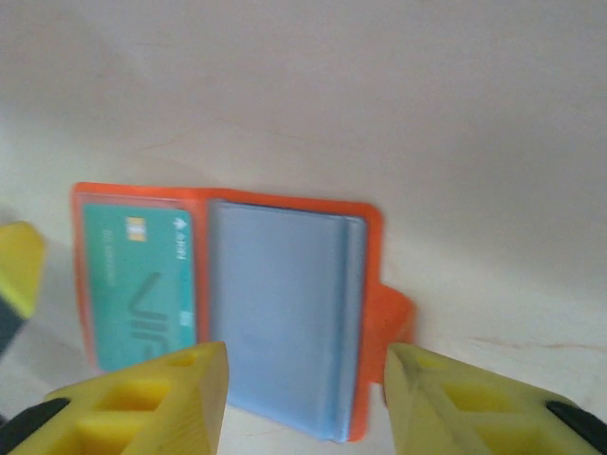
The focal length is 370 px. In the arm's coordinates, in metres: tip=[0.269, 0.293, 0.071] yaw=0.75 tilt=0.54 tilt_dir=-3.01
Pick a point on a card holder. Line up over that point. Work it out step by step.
Card holder: at (370, 275)
Spot straight below the gripper: (368, 294)
Error right in the image ≈ 0.000 m
Error up in the image ≈ 0.007 m
Image right, in the arm's axes = (cos(yaw), sin(yaw)) = (cos(0.75), sin(0.75)) = (0.732, 0.682)
Image up, in the arm's axes = (-sin(yaw), cos(yaw)) = (-0.682, 0.732)
Move = error right · image right + error up · image up = 0.000 · (0.732, 0.682) + 0.007 · (-0.682, 0.732) = (-0.005, 0.005) m
New position = tip + move = (0.269, 0.293) + (-0.005, 0.005) = (0.264, 0.298) m
Distance to move = √((-0.005)² + 0.005²) = 0.007 m
Lined up to begin with (within 0.02 m)? 0.007 < 0.02, so yes
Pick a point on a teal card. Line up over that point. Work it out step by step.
Teal card: at (137, 284)
Spot straight below the gripper: (368, 294)
Error right in the image ≈ -0.120 m
Error up in the image ≈ -0.013 m, ignoring height (the point only appears above the landing spot because of the viewpoint)
Image right, in the arm's axes = (cos(yaw), sin(yaw)) = (cos(0.75), sin(0.75)) = (0.732, 0.682)
Image up, in the arm's axes = (-sin(yaw), cos(yaw)) = (-0.682, 0.732)
Move = error right · image right + error up · image up = -0.120 · (0.732, 0.682) + (-0.013) · (-0.682, 0.732) = (-0.079, -0.091) m
New position = tip + move = (0.269, 0.293) + (-0.079, -0.091) = (0.190, 0.202) m
Distance to move = √((-0.079)² + (-0.091)²) = 0.121 m
Lined up to begin with (within 0.02 m)? 0.121 ≥ 0.02, so no
